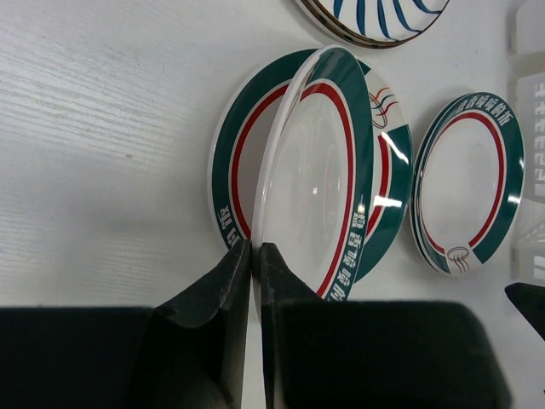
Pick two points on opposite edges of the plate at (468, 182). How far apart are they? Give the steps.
True size ≈ 19.6 cm
Edges: (455, 275), (480, 92)
Apparent size = sqrt((480 - 455)^2 + (275 - 92)^2) = 185 px
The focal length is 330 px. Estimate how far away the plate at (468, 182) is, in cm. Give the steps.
Distance from the camera = focal length * true size / apparent size = 330 * 19.6 / 185 = 35.0 cm
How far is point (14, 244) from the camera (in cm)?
18.7
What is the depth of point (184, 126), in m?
0.223
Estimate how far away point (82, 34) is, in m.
0.188
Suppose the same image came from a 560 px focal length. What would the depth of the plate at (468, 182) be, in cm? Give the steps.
Distance from the camera = focal length * true size / apparent size = 560 * 19.6 / 185 = 59.3 cm
